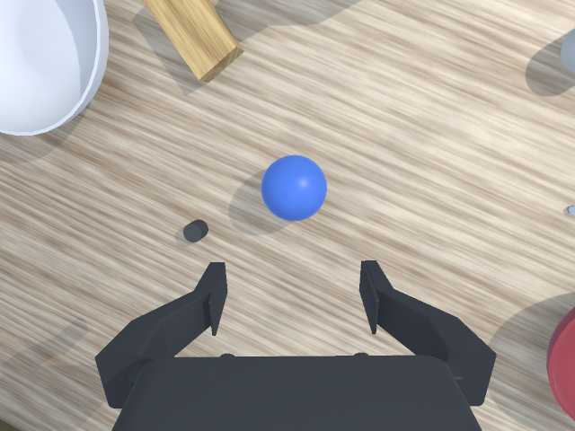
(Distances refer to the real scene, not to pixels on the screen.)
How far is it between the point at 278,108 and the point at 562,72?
0.735 ft

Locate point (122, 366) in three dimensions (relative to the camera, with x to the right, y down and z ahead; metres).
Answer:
(-0.046, 0.042, 0.100)

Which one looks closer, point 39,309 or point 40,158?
point 40,158

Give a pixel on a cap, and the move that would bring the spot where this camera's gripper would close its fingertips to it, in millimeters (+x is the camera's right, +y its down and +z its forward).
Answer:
[195,231], offset (-92, -10, 200)

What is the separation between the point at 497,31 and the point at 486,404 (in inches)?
13.35

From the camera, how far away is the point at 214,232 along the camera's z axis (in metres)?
0.367

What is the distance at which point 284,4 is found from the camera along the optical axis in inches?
11.87

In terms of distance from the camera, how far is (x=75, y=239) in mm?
403

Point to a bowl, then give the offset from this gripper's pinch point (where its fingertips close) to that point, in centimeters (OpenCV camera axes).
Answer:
(49,61), offset (-23.5, -17.6, 20.0)

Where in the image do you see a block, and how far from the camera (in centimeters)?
[197, 35], 30.0 centimeters

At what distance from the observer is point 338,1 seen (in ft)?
0.962

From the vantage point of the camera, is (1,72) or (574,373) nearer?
(574,373)

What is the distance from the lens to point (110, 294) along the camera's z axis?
41.2 cm

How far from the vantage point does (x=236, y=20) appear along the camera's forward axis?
0.312 m

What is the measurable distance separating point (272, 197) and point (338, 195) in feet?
0.240

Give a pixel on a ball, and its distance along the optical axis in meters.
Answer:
[294,188], 0.281 meters

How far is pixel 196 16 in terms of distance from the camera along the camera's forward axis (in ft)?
0.974

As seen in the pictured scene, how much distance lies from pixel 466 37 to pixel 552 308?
0.804 feet

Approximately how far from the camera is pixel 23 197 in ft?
1.320

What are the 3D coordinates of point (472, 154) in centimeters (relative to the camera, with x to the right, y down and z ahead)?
(15.5, -5.1, 30.2)
